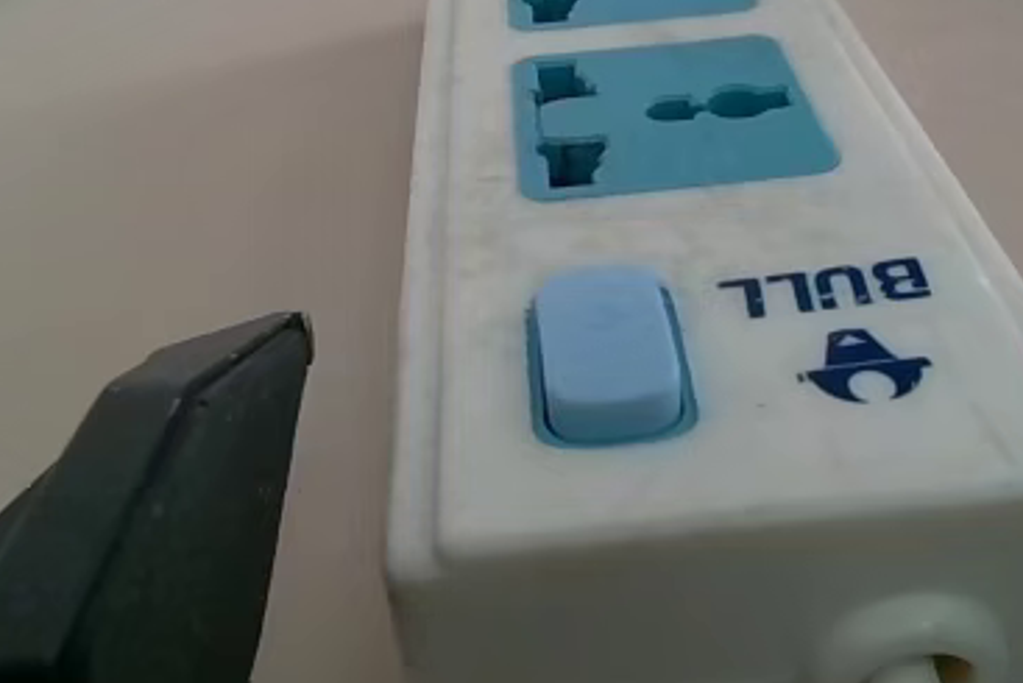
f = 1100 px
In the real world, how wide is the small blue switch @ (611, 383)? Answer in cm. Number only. 1.1
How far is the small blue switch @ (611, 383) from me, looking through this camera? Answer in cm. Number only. 8.1
